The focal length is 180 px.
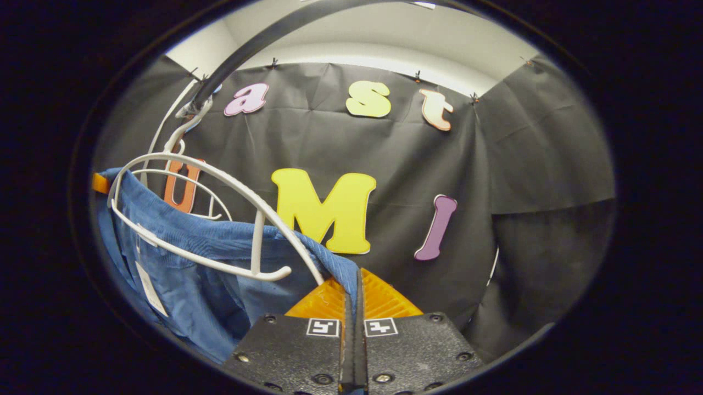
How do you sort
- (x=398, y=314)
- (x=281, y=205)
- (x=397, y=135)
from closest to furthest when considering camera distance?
(x=398, y=314) → (x=281, y=205) → (x=397, y=135)

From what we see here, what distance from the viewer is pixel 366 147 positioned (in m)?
0.605

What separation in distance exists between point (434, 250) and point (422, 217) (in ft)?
0.520

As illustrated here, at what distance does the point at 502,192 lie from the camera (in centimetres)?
59.2

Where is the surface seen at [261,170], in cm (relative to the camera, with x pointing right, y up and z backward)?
(-31.2, 12.2, -53.9)

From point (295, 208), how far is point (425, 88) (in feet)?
3.058

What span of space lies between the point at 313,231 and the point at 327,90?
2.149 ft

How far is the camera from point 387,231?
22.51 inches

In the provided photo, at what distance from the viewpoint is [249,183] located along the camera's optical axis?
52.7cm

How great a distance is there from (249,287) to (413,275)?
0.583 metres

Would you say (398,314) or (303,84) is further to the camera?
(303,84)

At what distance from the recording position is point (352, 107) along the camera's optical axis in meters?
0.624

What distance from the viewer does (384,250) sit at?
561 mm

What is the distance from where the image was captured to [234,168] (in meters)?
0.527

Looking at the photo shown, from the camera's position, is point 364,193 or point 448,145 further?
point 448,145

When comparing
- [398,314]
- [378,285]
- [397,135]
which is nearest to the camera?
[398,314]

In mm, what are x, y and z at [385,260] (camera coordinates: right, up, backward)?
(111, -224, -559)

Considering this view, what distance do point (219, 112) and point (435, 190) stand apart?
1.020 meters

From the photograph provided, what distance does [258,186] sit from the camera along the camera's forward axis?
1.737 feet

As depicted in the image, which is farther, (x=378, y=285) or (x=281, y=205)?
(x=281, y=205)

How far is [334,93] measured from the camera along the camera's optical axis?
0.619 meters

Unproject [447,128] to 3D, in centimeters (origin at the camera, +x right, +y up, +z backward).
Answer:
(44.2, 38.8, -67.4)

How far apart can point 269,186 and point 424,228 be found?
1.849 feet
